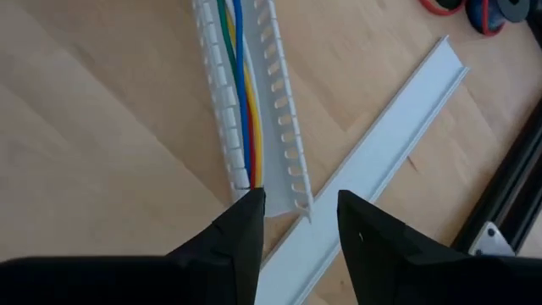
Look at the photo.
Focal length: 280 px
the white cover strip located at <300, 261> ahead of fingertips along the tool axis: 10 centimetres
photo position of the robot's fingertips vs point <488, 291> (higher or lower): higher
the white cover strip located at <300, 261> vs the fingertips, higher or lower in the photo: lower
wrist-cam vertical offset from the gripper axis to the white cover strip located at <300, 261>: 12 centimetres down
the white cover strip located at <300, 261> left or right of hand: right
